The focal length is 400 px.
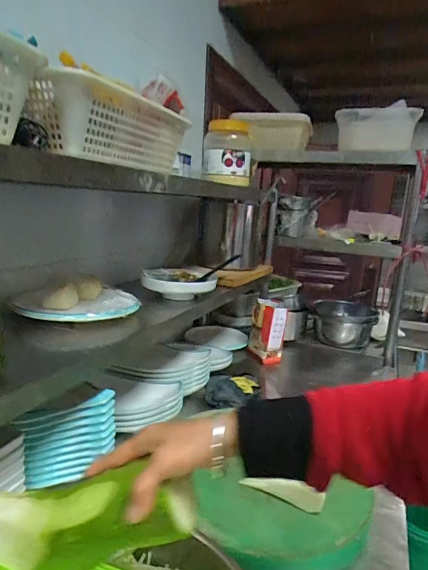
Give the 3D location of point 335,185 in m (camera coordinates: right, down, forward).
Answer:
(0.740, -0.607, 2.413)

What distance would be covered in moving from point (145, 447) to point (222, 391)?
2.395 ft

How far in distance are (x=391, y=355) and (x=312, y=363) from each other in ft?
1.008

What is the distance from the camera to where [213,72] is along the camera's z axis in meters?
1.851

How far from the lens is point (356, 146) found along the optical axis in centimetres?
151.3

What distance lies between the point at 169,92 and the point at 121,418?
696 millimetres

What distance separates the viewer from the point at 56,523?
1.211 feet

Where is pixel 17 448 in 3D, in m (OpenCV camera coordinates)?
(-0.328, 0.273, 0.662)

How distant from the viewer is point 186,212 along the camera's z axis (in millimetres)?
1301

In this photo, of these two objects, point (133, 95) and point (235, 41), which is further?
point (235, 41)

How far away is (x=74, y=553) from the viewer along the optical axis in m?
0.363

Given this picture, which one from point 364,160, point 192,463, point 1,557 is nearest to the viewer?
point 192,463

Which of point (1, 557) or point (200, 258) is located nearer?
point (1, 557)

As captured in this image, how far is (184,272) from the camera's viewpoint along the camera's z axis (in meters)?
1.086

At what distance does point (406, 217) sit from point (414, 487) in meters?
1.196

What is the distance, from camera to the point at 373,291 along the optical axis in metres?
2.594

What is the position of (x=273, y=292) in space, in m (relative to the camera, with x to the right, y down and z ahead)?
(0.253, 0.031, 1.693)

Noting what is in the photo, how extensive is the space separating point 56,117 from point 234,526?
67.1cm

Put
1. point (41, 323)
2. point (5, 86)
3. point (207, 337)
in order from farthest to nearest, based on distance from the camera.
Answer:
1. point (207, 337)
2. point (41, 323)
3. point (5, 86)

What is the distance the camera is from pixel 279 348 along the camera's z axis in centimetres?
141.4

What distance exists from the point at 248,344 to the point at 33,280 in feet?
2.701

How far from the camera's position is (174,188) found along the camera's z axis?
2.718 feet

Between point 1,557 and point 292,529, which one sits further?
point 292,529
